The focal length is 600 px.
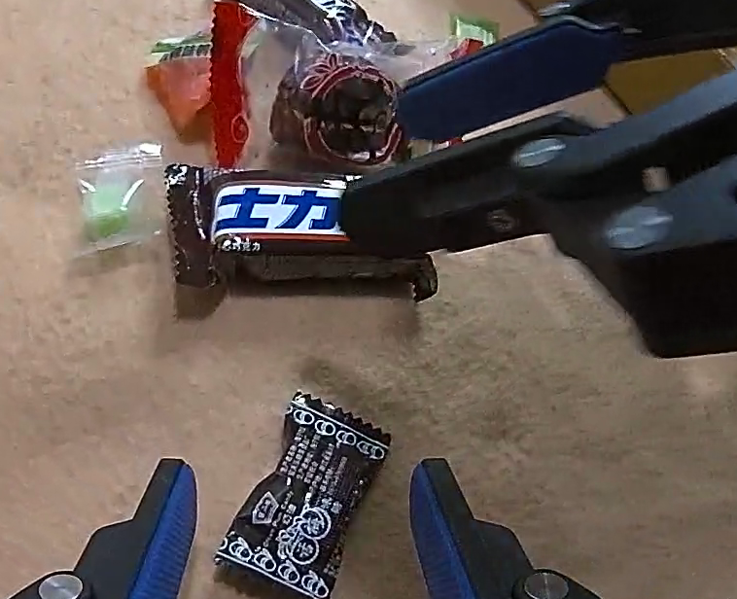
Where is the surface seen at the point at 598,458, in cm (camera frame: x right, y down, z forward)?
(7.6, 5.1, 18.0)

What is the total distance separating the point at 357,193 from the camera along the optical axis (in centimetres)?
11.4

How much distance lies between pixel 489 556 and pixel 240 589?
0.07m

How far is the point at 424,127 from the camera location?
149 millimetres

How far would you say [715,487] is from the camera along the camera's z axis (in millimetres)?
195

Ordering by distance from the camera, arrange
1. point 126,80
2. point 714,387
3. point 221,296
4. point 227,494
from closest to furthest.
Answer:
point 227,494 → point 221,296 → point 126,80 → point 714,387

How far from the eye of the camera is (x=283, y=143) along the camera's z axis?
17.8 cm

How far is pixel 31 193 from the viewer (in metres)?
0.15

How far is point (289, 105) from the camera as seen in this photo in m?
0.17

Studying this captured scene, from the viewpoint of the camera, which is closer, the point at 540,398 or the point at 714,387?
the point at 540,398

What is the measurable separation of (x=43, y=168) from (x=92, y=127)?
21 mm

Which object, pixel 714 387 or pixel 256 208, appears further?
pixel 714 387

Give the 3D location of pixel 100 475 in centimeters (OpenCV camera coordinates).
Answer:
(-6.3, 4.2, 12.8)

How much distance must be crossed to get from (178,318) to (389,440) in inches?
2.54

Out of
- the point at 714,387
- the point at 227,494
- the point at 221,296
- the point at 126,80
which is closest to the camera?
the point at 227,494

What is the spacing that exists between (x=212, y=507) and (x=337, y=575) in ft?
0.11

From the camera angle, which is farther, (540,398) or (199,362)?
(540,398)

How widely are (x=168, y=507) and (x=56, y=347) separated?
6.2 cm

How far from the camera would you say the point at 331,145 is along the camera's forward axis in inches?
6.80

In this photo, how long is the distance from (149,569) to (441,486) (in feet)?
0.18

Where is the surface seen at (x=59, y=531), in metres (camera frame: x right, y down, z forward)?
(-0.071, 0.054, 0.119)

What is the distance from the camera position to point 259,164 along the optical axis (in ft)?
0.60

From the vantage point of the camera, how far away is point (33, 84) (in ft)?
0.54
